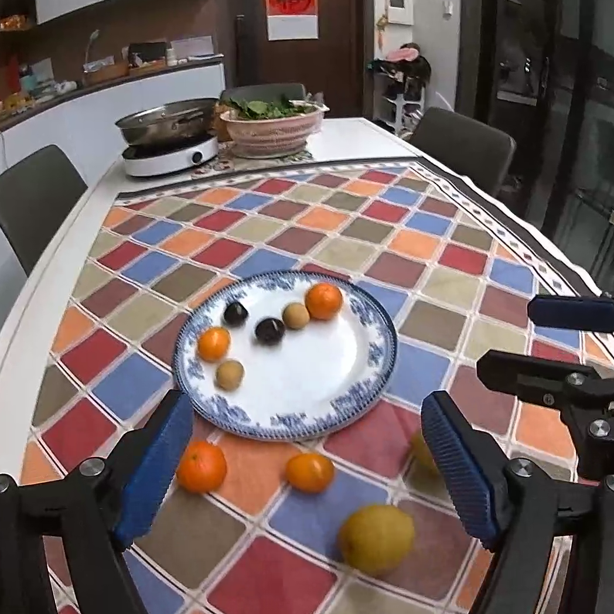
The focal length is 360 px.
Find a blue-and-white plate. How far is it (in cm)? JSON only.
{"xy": [311, 372], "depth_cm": 32.8}
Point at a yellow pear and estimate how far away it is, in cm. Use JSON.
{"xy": [376, 539], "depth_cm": 17.7}
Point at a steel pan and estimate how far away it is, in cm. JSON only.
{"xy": [160, 128], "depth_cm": 68.6}
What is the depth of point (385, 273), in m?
0.45
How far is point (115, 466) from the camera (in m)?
0.07
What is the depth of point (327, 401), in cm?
29.7
